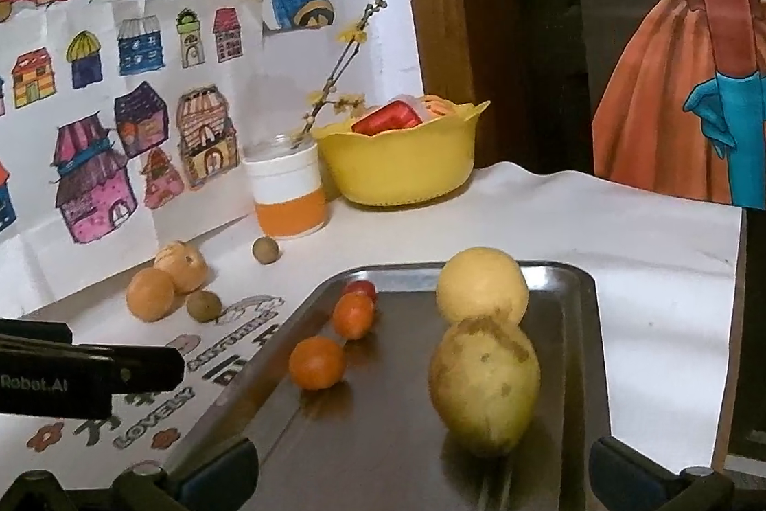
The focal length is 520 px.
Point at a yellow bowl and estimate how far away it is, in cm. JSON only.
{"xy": [404, 161], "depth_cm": 52.4}
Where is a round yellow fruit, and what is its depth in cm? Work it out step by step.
Pixel: (482, 286)
Edges: (437, 283), (528, 289)
Span in pixels = sqrt((528 - 437)^2 + (289 - 283)^2) = 91 px
Actual span ≈ 5.4 cm
Depth = focal length * actual span / span in pixels = 520 * 5.4 / 91 = 30.9 cm
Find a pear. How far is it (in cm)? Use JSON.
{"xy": [484, 386], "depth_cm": 21.2}
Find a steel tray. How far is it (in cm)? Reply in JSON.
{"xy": [384, 503], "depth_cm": 21.2}
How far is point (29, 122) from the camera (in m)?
0.32
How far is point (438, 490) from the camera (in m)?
0.21
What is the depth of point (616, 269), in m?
0.37
